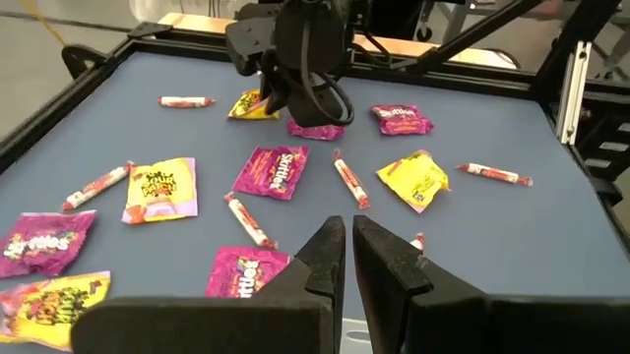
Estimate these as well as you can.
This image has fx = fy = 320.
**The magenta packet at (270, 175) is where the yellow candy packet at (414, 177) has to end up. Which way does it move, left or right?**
left

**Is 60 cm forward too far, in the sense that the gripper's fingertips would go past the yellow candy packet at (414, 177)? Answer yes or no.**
Yes.

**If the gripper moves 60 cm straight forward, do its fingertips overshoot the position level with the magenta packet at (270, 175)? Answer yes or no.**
Yes.

